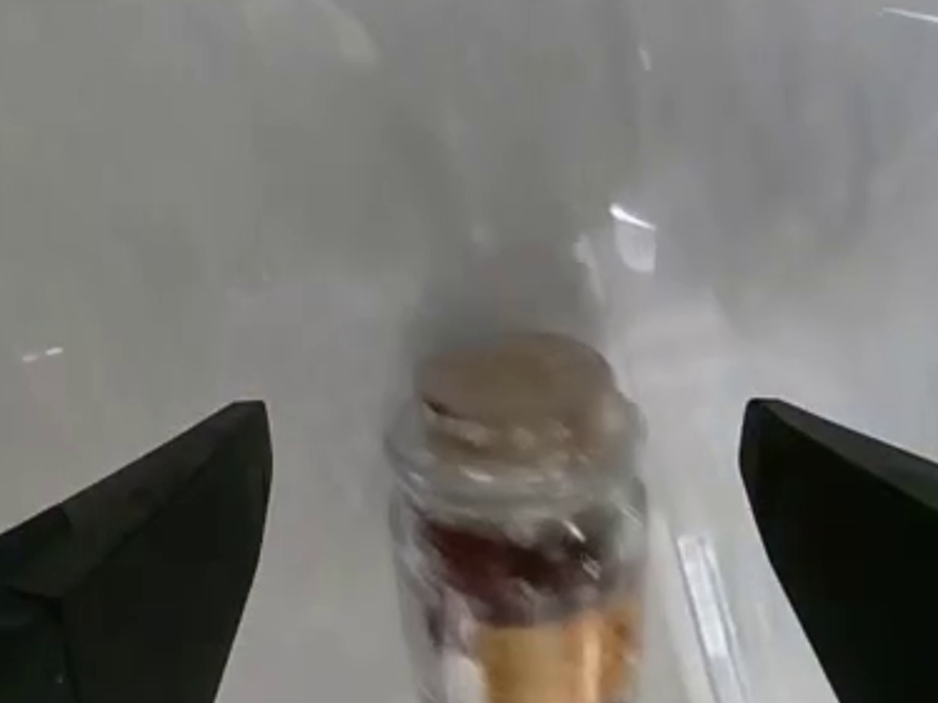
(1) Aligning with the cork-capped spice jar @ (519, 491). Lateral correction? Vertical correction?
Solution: 0 cm right and 2 cm down
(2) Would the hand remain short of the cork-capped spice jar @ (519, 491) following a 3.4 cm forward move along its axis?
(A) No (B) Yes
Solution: A
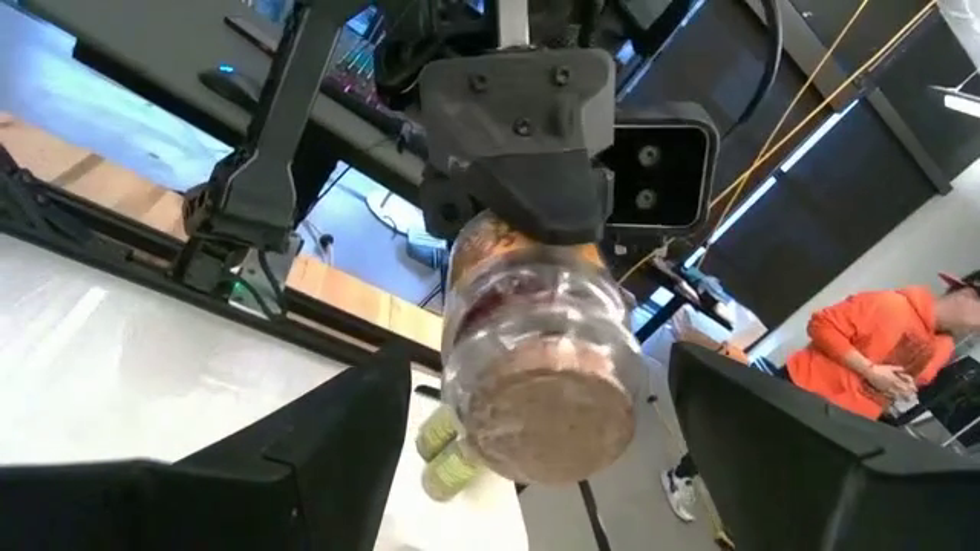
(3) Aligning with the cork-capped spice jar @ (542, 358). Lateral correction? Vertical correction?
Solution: 0 cm left and 1 cm up
